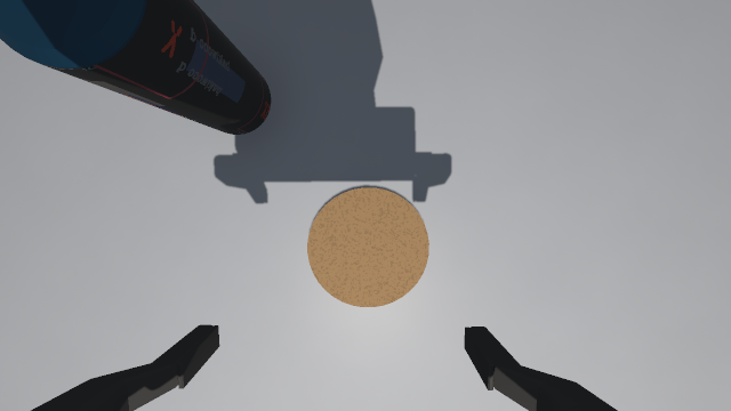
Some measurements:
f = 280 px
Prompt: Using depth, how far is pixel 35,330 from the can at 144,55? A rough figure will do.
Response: 11 inches

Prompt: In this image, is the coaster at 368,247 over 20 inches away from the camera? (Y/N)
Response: N

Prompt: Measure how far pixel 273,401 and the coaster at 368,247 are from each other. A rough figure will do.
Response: 6 inches

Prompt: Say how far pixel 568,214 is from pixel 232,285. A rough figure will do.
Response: 11 inches

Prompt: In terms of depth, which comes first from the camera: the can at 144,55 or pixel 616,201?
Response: the can at 144,55

